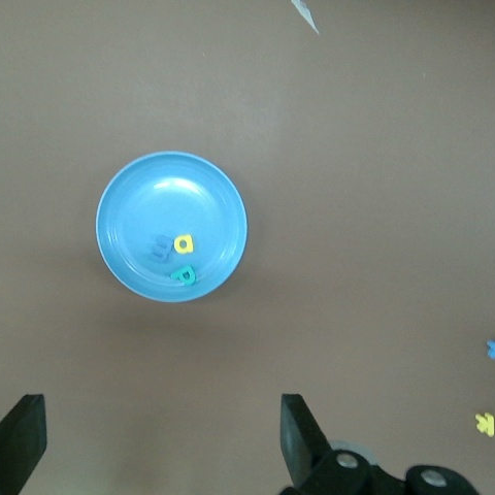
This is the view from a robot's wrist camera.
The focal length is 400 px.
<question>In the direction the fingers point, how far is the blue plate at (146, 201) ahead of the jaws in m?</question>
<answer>0.382</answer>
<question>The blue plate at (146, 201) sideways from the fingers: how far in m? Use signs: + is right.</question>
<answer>-0.048</answer>
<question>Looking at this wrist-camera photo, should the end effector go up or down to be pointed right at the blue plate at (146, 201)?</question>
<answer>up</answer>
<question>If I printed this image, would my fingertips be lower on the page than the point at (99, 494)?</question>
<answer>no</answer>
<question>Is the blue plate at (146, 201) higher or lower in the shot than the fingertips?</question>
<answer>higher</answer>
